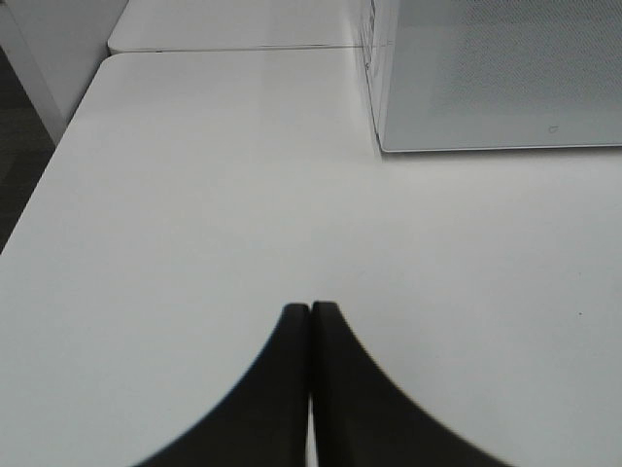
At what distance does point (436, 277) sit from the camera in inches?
16.63

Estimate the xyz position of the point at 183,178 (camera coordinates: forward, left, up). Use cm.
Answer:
(51.2, 13.4, 3.6)

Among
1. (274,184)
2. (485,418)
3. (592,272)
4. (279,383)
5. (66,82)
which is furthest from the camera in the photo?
(66,82)

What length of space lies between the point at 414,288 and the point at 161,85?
422mm

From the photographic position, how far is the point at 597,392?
0.35 meters

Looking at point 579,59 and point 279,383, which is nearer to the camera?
point 279,383

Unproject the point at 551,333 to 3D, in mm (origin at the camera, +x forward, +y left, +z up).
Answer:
(386, -193, -96)

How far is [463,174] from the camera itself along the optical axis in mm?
503

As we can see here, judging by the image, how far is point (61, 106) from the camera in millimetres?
575

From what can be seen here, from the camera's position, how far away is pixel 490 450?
331mm

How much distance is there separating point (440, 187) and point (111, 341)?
0.34m

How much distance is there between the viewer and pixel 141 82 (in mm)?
633

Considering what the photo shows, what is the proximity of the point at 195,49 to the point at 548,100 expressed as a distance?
0.46 meters

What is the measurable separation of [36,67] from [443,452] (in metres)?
0.60

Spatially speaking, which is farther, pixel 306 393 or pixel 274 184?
pixel 274 184

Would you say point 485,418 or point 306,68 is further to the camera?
point 306,68

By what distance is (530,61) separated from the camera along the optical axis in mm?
432

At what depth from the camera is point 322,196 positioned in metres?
0.49

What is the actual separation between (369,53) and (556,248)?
0.977ft

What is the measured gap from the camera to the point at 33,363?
1.244 ft

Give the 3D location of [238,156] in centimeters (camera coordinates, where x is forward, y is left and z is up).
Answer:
(53.3, 7.9, 6.2)

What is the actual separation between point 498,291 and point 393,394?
0.37 meters

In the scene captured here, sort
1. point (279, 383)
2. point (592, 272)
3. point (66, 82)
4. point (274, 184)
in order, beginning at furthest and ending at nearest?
point (66, 82), point (274, 184), point (592, 272), point (279, 383)
